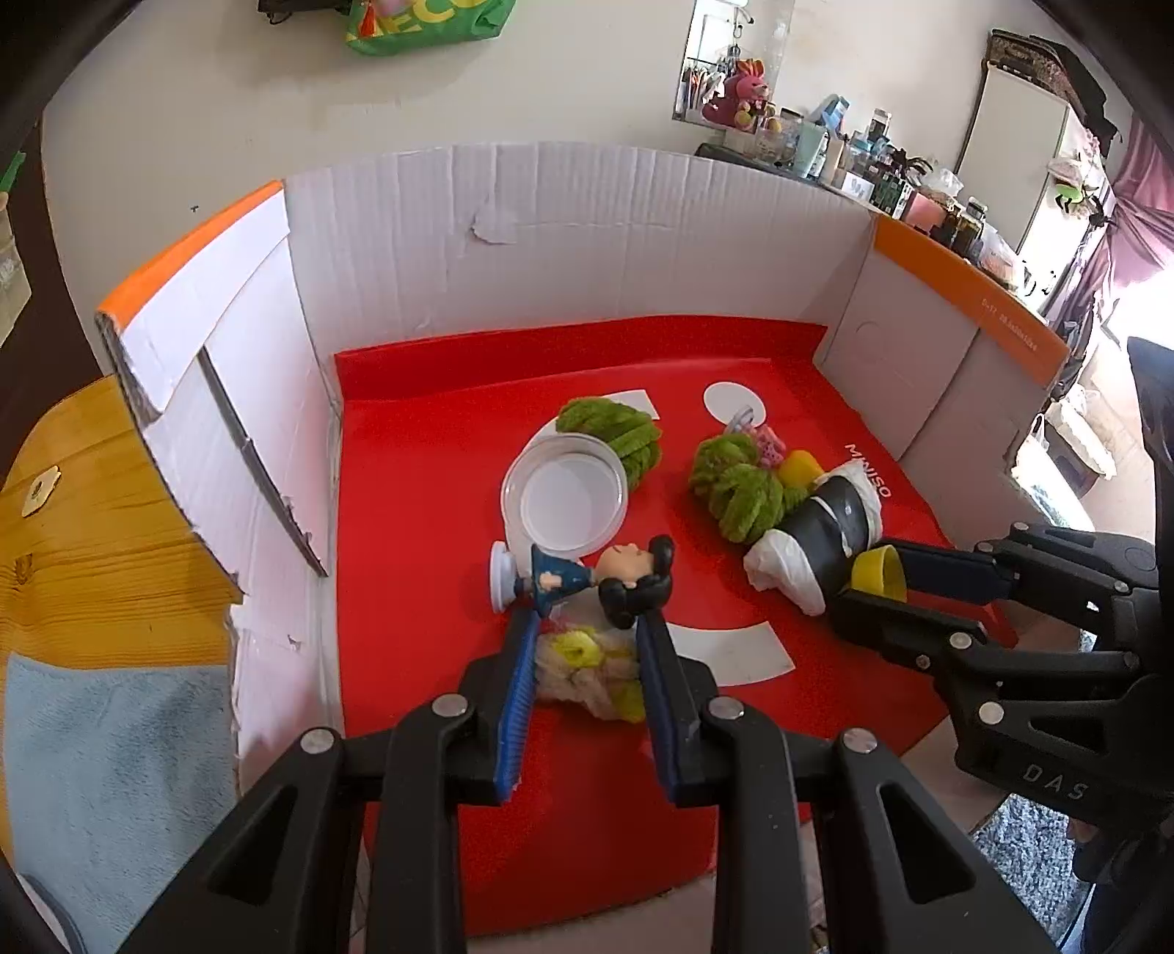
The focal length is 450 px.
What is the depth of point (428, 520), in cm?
14.9
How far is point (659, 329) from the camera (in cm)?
20.2
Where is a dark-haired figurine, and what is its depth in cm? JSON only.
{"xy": [633, 577], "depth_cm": 12.3}
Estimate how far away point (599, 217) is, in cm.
15.4
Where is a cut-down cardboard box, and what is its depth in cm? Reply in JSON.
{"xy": [226, 332], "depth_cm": 7.5}
